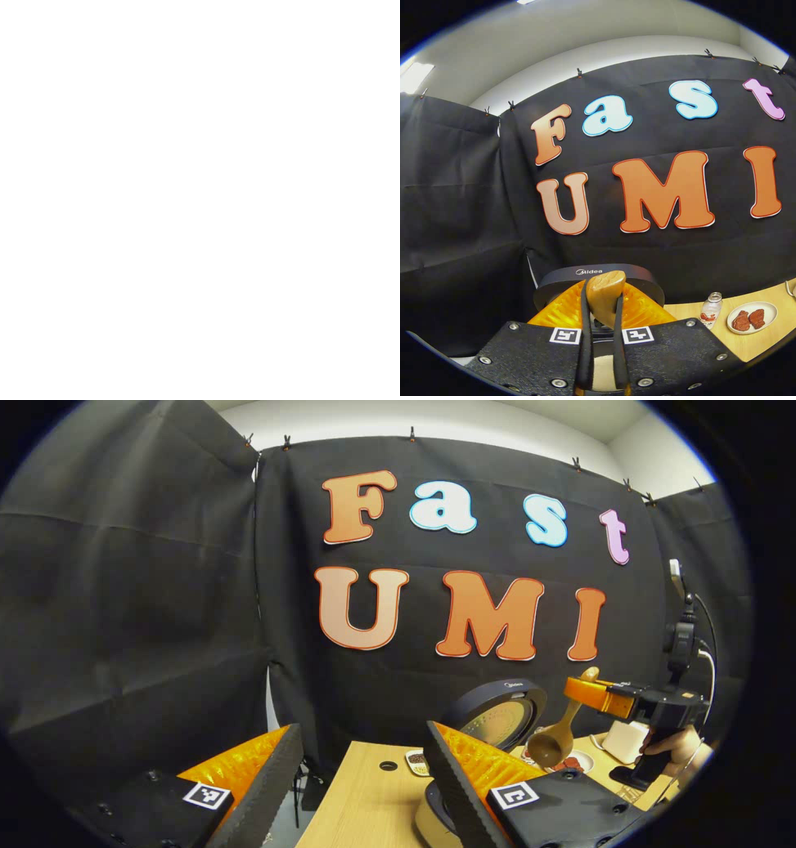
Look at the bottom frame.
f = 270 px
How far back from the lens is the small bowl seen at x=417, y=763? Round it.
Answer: roughly 74 centimeters
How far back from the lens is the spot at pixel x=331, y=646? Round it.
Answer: roughly 92 centimeters
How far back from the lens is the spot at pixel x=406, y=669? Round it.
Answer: roughly 89 centimeters
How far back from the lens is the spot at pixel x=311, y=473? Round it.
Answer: roughly 82 centimeters
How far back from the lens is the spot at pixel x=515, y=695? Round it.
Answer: roughly 39 centimeters
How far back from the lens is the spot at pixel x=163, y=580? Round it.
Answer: roughly 42 centimeters
